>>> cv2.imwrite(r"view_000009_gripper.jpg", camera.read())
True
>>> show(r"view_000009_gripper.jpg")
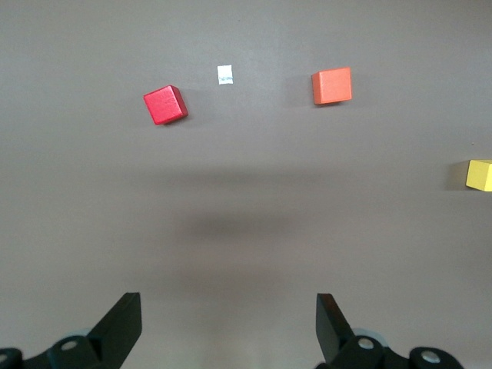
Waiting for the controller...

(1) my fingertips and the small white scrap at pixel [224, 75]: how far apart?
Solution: It measures 42.4 centimeters.
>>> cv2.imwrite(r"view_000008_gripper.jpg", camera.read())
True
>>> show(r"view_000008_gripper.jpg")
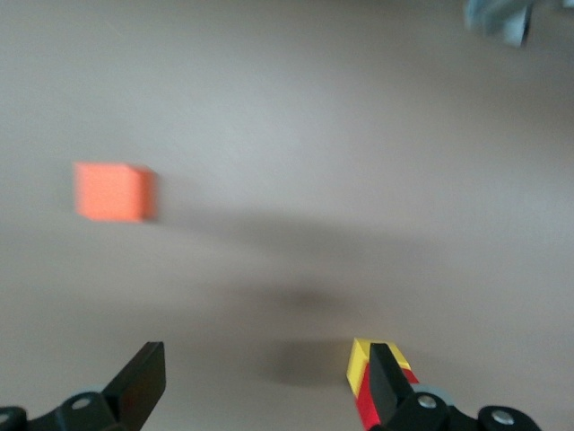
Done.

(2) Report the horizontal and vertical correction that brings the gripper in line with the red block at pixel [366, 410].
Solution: That's 8.3 centimeters right and 13.3 centimeters down.
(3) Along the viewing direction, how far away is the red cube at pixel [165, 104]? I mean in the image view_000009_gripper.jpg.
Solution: Somewhere near 47.2 centimeters.
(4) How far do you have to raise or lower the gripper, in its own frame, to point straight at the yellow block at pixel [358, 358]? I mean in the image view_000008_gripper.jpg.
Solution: 11.3 centimeters down in the wrist view.
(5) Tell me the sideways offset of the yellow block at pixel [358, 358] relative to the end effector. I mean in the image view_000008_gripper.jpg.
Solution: Close to 8.7 centimeters right.
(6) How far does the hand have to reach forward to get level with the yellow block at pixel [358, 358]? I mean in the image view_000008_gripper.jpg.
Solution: It's 21.4 centimeters.
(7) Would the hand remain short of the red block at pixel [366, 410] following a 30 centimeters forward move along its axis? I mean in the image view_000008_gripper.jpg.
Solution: No
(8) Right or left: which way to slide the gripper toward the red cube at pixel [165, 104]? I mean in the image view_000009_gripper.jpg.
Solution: Going by the photo, left.
